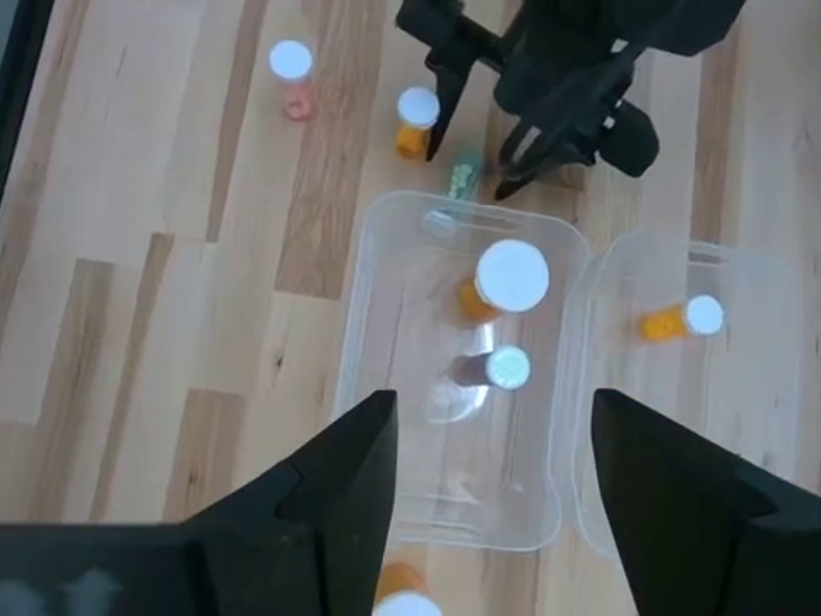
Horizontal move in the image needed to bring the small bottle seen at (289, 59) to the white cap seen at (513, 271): right.
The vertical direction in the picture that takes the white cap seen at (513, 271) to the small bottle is up.
